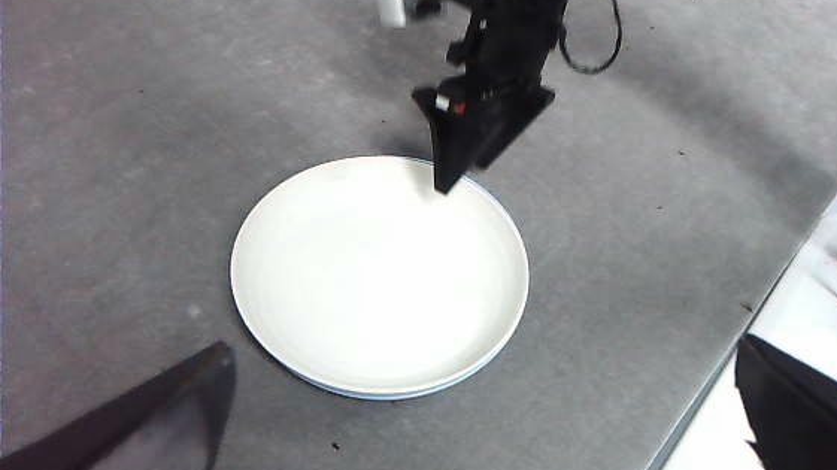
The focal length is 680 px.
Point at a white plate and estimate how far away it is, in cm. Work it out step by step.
Position in the image: (379, 284)
Edge pixels: (232, 278), (527, 278)
Apparent span = 527 − 232 = 295 px
True span ≈ 20.6 cm
Distance = focal length × true span / apparent span = 680 × 20.6 / 295 = 47.5 cm
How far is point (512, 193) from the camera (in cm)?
56.6
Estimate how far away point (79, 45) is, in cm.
60.2
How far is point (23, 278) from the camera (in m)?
0.457
